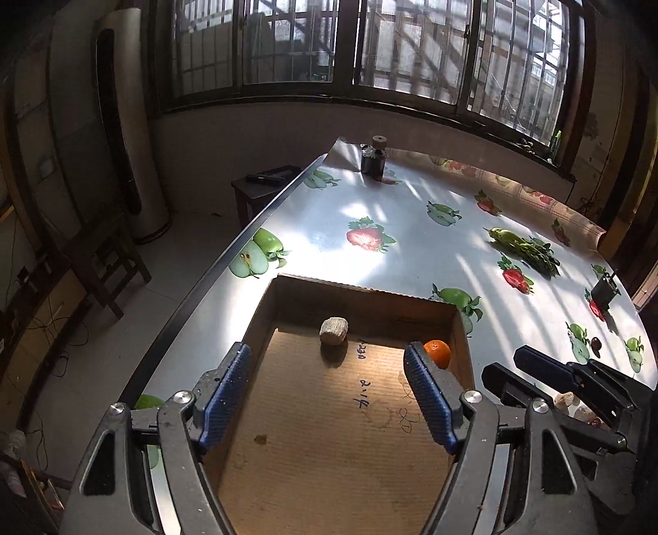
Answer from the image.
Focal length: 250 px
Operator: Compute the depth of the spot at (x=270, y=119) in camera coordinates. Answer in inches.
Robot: 44.3in.
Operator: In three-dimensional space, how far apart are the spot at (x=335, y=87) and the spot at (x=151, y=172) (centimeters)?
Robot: 130.5cm.
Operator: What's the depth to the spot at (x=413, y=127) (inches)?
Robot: 38.9in.
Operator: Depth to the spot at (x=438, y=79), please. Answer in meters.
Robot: 0.895m.
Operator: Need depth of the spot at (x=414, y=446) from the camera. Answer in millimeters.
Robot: 176mm.
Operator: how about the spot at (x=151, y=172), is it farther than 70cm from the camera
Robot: Yep.
